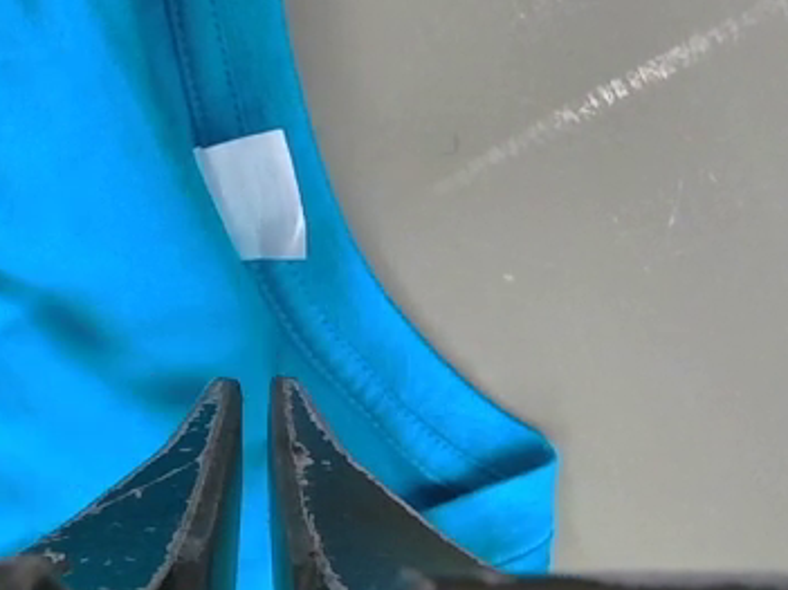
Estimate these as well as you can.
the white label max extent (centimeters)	2.5
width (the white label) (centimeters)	1.7
